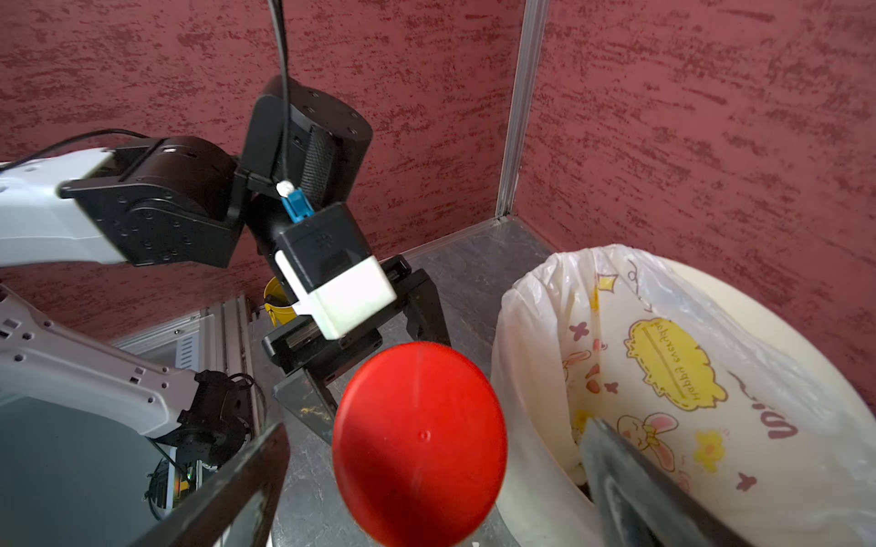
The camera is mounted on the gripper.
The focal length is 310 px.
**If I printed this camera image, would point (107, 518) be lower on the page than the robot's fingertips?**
yes

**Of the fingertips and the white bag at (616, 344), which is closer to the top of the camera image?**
the white bag at (616, 344)

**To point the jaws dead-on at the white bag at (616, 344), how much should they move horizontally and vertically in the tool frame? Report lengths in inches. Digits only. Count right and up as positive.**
(8.0, -5.4)

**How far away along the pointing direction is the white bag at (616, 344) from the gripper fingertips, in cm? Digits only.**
21.0

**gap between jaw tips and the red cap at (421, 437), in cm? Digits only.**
1.3

